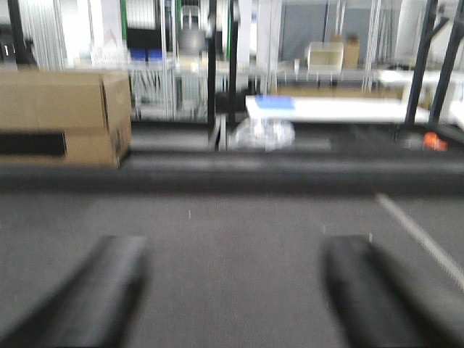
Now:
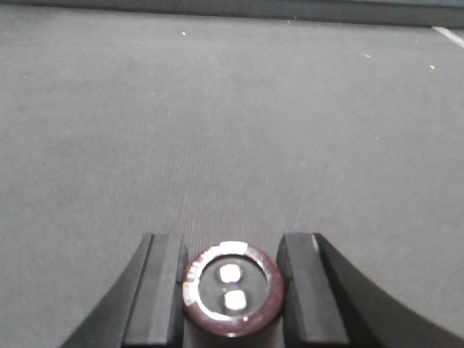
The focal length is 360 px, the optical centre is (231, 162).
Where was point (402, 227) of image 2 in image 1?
out of view
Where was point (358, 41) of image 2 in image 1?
[318, 213]
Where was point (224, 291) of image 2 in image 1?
out of view
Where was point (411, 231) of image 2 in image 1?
out of view
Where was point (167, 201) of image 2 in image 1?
out of view
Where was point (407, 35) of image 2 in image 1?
[356, 203]
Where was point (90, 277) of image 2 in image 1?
out of view
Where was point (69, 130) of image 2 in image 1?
hidden
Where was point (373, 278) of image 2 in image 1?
out of view
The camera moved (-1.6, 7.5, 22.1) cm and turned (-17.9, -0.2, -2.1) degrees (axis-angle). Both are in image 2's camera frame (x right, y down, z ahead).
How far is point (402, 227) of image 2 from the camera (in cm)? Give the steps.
Same point in image 1: out of view, so can't triangulate
Depth by eye: about 30.0 cm
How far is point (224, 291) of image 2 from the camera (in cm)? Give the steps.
Same point in image 1: out of view, so can't triangulate
Depth by eye: about 10.0 cm
